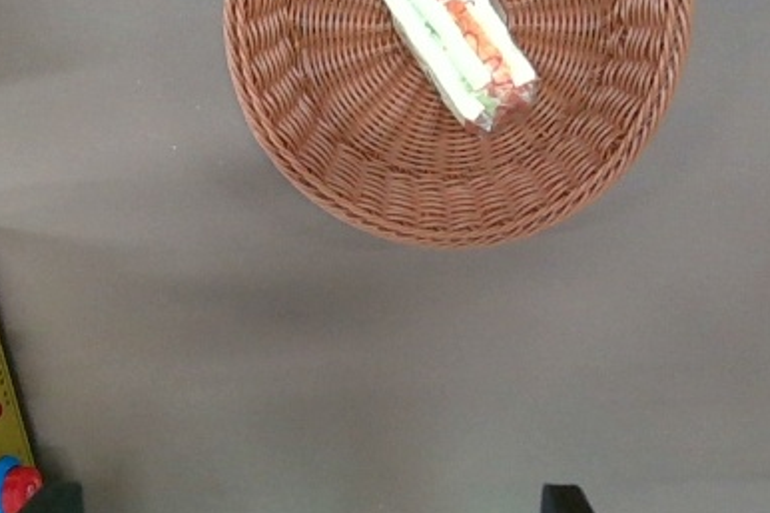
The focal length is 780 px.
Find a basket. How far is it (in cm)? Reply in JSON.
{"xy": [332, 138], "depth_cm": 55.3}
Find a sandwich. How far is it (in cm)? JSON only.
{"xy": [447, 18], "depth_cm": 45.2}
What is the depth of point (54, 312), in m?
0.632
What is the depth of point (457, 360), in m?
0.630
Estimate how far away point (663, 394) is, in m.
0.632
